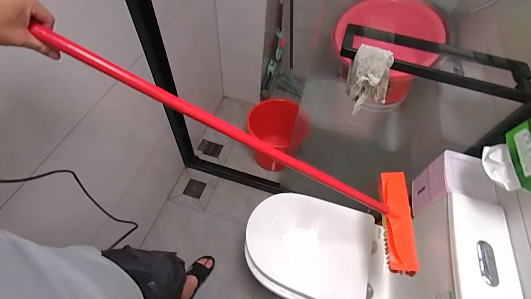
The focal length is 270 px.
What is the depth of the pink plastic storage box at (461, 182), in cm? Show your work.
Endpoints: (411, 185), (494, 185)
True span ≈ 27.9 cm
Span in the image = 494 - 411 = 83 px
Depth = focal length * true span / span in the image = 270 * 27.9 / 83 = 90.8 cm
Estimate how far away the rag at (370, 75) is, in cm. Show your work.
Endpoints: (369, 45), (354, 115)
True span ≈ 18.7 cm
Span in the image = sqrt((369 - 354)^2 + (115 - 45)^2) = 72 px
Depth = focal length * true span / span in the image = 270 * 18.7 / 72 = 70.1 cm
